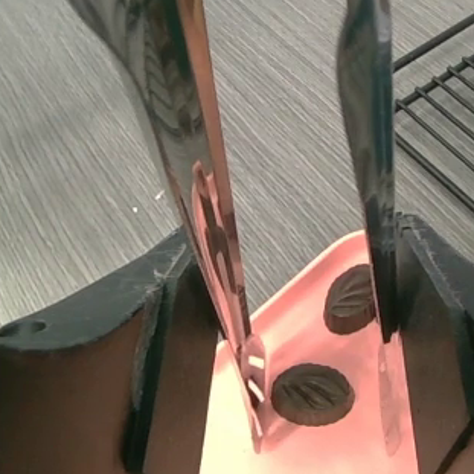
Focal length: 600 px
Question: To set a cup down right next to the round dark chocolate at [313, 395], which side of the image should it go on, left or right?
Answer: right

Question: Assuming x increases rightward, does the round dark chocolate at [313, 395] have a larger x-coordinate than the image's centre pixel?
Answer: yes

